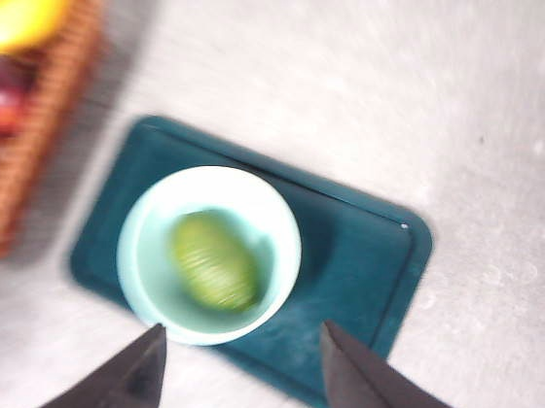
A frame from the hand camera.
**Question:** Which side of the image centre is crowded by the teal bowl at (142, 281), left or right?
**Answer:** Left

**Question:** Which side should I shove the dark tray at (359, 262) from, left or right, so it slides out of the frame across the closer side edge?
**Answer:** Left

